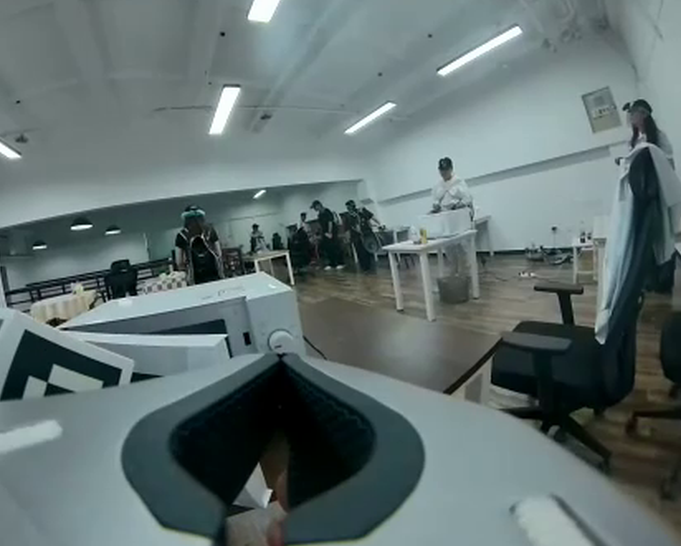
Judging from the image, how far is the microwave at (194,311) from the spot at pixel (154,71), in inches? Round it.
Around 154 inches.
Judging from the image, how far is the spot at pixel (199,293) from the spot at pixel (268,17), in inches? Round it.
Around 86 inches.
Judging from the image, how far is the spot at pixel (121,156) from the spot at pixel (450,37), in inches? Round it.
Around 223 inches.
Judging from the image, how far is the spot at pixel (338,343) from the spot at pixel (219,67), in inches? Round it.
Around 150 inches.
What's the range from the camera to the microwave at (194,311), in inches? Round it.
Around 13 inches.
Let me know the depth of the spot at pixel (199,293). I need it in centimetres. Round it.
Around 45 centimetres.
